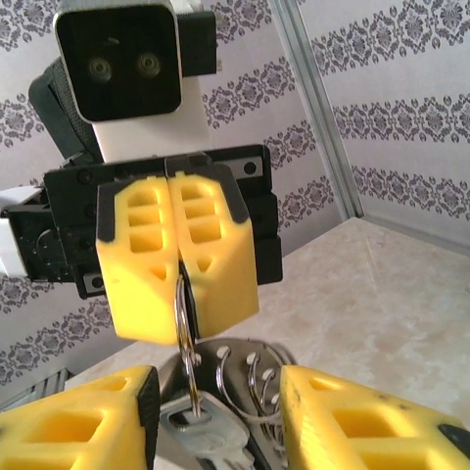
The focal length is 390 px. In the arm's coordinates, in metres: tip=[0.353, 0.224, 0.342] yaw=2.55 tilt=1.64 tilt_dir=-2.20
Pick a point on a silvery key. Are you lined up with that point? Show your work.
Silvery key: at (198, 429)
Spot straight below the gripper: (235, 414)
Gap right in the picture: about -0.011 m
Gap up in the picture: about 0.000 m
Picture right, in the arm's axes = (cos(yaw), sin(yaw)) = (cos(2.55), sin(2.55)) = (-0.830, 0.558)
Picture up, in the arm's axes = (-sin(yaw), cos(yaw)) = (-0.558, -0.830)
Move = gap right * picture right + gap up * picture up = -0.011 * (-0.830, 0.558) + 0.000 * (-0.558, -0.830) = (0.009, -0.006) m
Target = tip + move = (0.353, 0.224) + (0.009, -0.006) = (0.362, 0.218) m
Distance to move = sqrt(0.009^2 + (-0.006)^2) = 0.011 m
Lined up (within 0.02 m)? 0.011 < 0.02, so yes
